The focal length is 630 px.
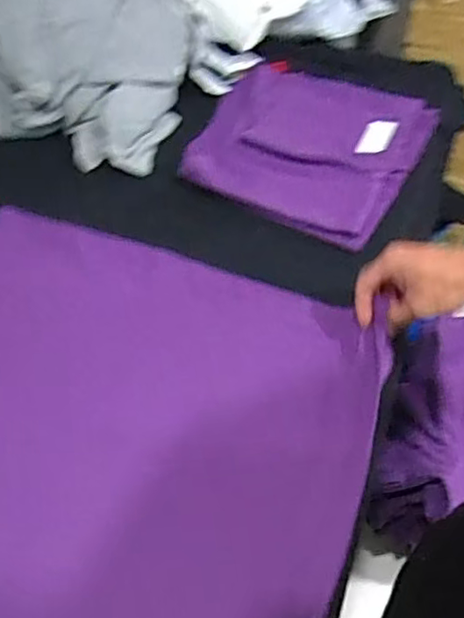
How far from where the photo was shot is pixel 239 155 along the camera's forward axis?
877 mm

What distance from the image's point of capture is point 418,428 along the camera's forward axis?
3.358 feet

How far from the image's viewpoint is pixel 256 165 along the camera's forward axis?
0.861 meters

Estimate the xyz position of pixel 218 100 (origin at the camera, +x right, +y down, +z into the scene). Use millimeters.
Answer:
(-22, -309, 966)

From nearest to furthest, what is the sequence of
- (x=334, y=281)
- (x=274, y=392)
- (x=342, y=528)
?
(x=342, y=528), (x=274, y=392), (x=334, y=281)

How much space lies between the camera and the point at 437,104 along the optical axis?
3.186ft

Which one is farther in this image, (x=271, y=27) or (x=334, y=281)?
(x=271, y=27)

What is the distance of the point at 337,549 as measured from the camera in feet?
1.935

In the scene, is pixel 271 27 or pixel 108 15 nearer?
pixel 108 15

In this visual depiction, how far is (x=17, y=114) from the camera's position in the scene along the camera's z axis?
2.891 ft

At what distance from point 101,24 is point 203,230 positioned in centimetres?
31.4

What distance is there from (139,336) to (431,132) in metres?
0.488

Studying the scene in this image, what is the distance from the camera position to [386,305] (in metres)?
0.670

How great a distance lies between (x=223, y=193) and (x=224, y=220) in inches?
1.41

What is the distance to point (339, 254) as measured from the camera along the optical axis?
2.654 feet

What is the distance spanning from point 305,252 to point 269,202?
79 mm

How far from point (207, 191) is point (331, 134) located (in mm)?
193

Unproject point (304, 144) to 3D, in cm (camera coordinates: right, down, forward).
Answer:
(9.5, -21.9, 87.5)

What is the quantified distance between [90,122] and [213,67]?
0.763ft

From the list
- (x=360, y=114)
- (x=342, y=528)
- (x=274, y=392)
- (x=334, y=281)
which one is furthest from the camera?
(x=360, y=114)

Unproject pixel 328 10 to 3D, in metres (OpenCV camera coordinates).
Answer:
(0.144, -0.452, 1.017)

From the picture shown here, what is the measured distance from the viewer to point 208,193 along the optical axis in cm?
83.2

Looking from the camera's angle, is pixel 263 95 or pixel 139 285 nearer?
pixel 139 285
